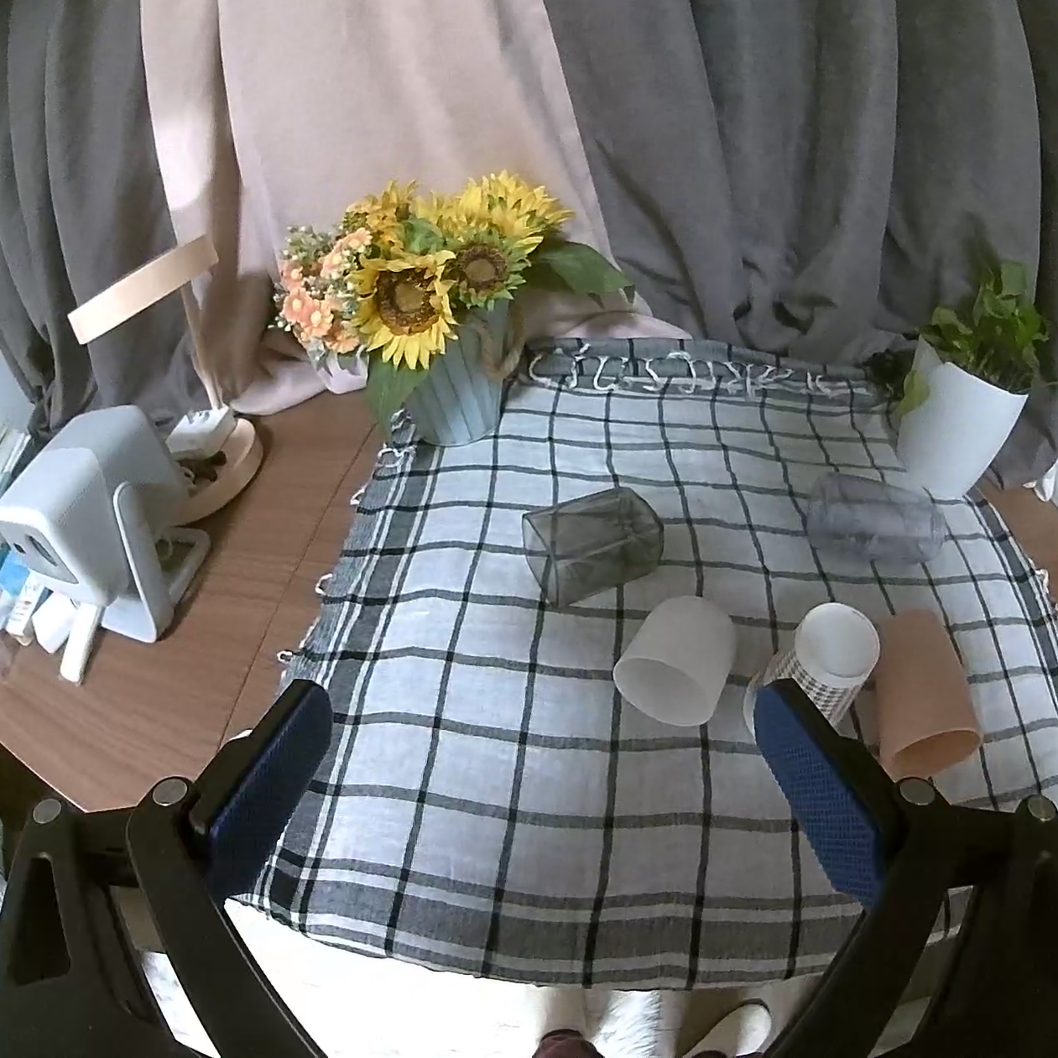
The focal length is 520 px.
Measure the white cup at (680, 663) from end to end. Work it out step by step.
Actual size ≈ 8.3 cm
Edges: (647, 714), (718, 606)
Size in pixels = √((718 − 647)² + (714 − 606)²) = 129 px
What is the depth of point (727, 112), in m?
0.35
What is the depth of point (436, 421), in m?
0.52
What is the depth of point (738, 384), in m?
0.57
